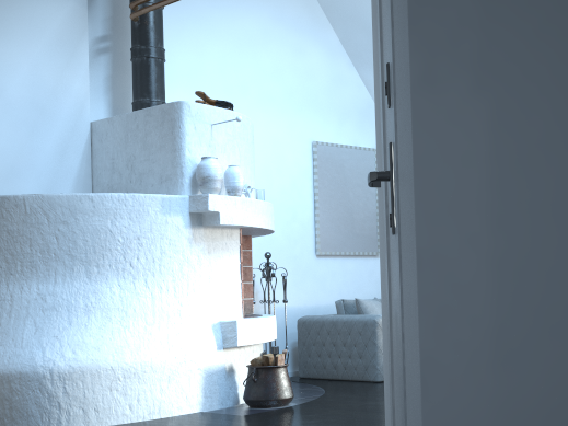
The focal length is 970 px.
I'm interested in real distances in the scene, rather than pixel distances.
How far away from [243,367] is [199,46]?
326 centimetres

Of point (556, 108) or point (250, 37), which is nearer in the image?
point (556, 108)

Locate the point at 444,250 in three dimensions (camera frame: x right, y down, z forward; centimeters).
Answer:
(25, 6, 152)

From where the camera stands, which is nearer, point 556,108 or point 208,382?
point 556,108

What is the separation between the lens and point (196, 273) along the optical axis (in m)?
7.32

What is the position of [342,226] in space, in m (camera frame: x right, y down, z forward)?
(0.62, 0.14, 10.36)

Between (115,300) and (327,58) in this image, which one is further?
(327,58)

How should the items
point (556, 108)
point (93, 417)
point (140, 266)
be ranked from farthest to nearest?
point (140, 266) → point (93, 417) → point (556, 108)

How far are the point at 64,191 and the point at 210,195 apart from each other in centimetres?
146

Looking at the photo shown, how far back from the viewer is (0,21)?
7.80m

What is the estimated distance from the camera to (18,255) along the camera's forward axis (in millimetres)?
6945

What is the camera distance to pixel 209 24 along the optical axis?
30.9ft

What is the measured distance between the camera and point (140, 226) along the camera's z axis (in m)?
7.09

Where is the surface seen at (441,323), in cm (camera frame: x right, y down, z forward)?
(25, 18, 152)

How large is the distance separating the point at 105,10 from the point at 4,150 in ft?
5.51

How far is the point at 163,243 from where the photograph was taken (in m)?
7.17

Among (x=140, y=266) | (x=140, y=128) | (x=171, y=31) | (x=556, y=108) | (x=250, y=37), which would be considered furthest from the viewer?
(x=250, y=37)

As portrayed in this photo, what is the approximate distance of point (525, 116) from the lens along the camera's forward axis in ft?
4.66

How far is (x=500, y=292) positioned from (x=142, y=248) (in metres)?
5.80

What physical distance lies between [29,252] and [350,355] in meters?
3.29

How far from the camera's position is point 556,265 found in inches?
53.9

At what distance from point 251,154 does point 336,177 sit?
7.65 ft

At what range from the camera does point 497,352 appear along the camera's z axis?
56.7 inches
